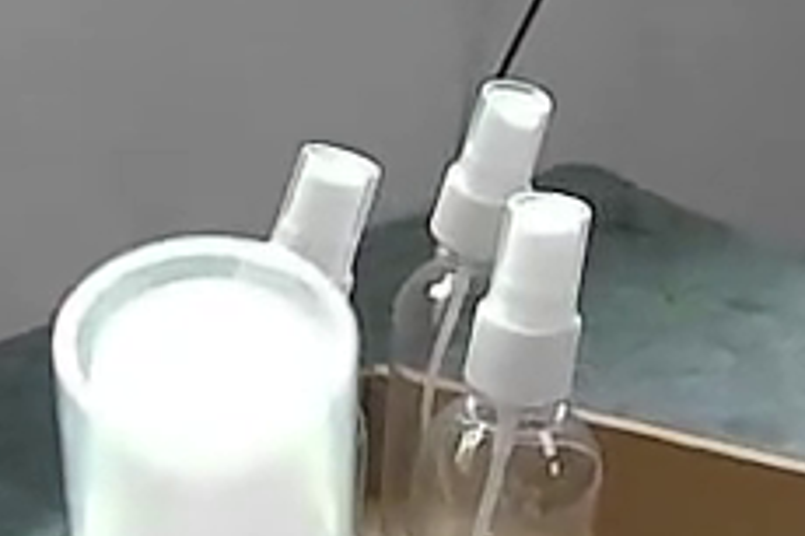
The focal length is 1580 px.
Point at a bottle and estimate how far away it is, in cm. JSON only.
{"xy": [505, 502], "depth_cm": 34.0}
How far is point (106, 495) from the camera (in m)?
0.106
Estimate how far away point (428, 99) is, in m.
0.718
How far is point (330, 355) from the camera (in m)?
0.100
